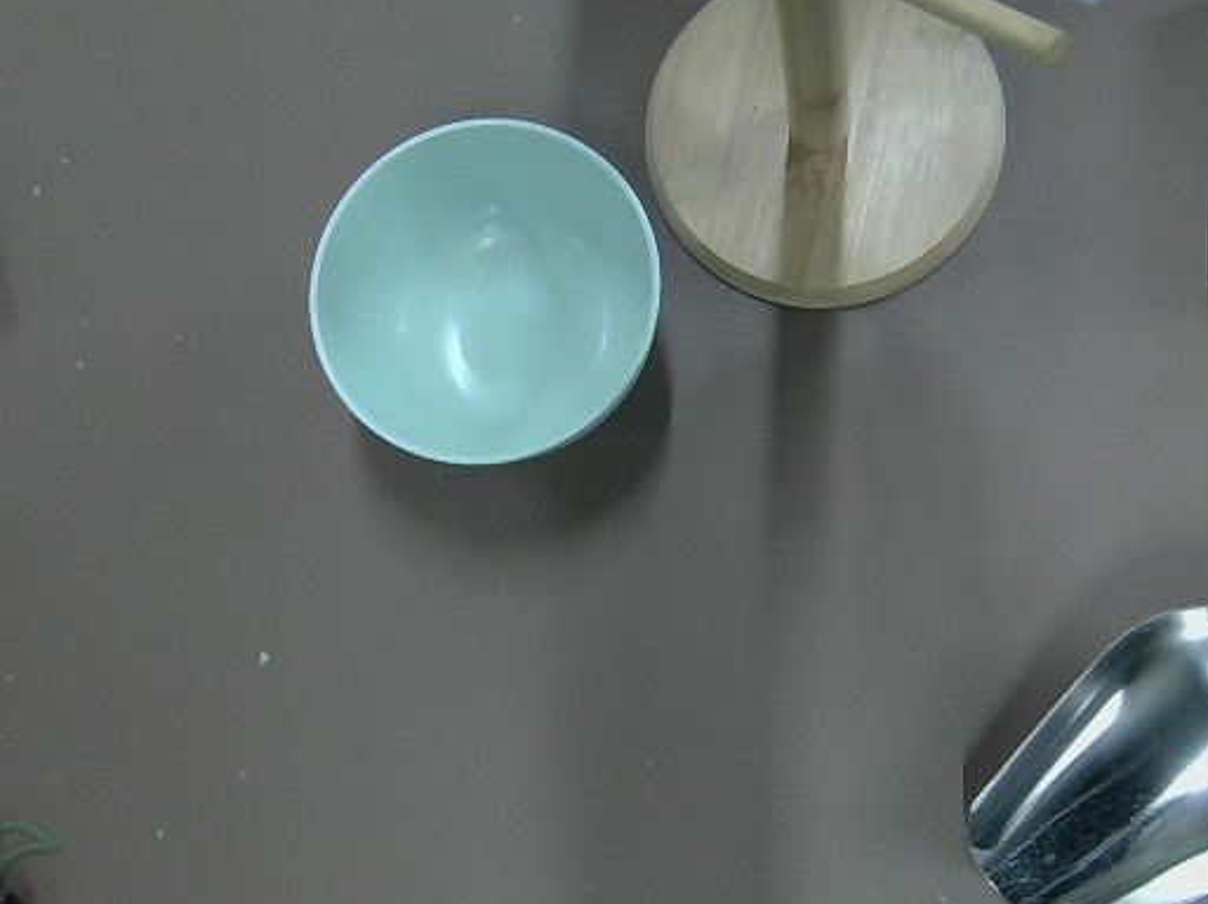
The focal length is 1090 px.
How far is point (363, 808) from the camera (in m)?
0.449
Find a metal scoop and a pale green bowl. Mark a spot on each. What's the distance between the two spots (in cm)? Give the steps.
Metal scoop: pixel (1202, 756), depth ≈ 40.5 cm
Pale green bowl: pixel (483, 286), depth ≈ 45.8 cm
Offset across the image ≈ 33.7 cm
Depth offset = 45.8 - 40.5 = 5.3 cm
Total distance = sqrt(offset across the image^2 + depth offset^2) = sqrt(33.7^2 + 5.3^2) = 34.1 cm
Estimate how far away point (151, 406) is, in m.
0.475
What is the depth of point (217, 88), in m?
0.488
